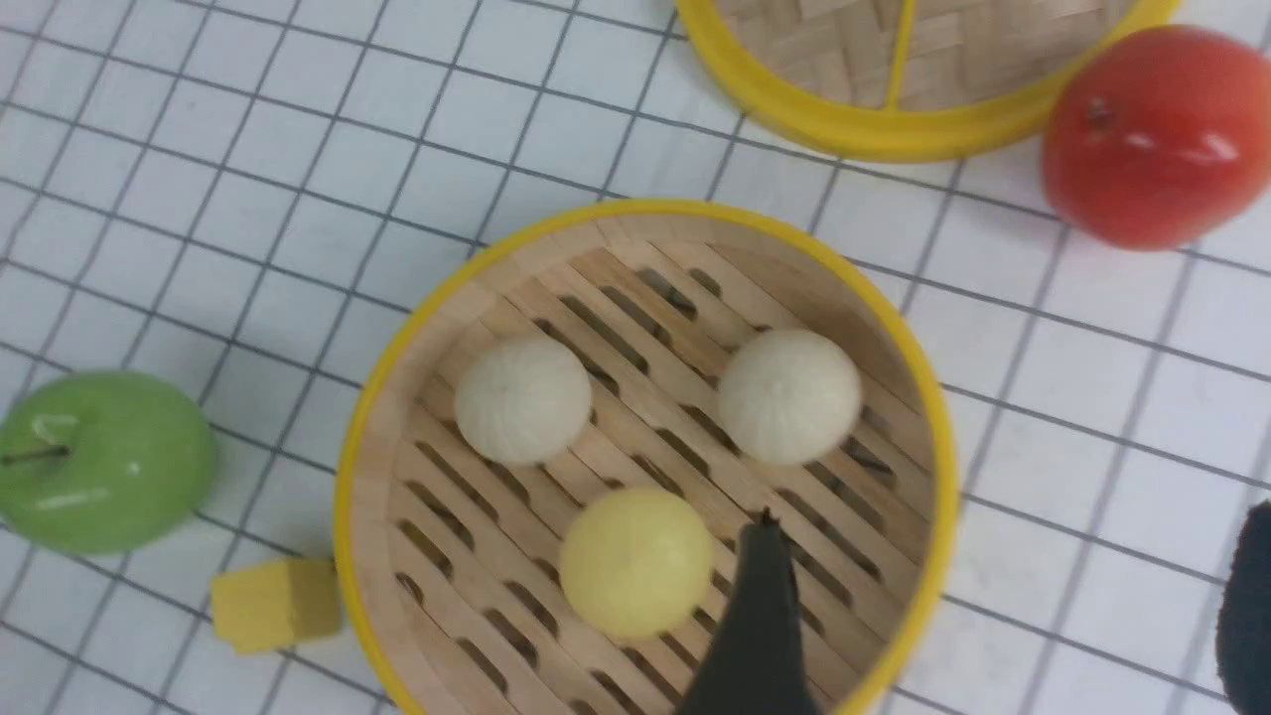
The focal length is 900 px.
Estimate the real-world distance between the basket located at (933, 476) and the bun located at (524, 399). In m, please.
0.15

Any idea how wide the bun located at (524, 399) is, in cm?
5

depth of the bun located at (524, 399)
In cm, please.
32

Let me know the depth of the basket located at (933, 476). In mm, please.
312

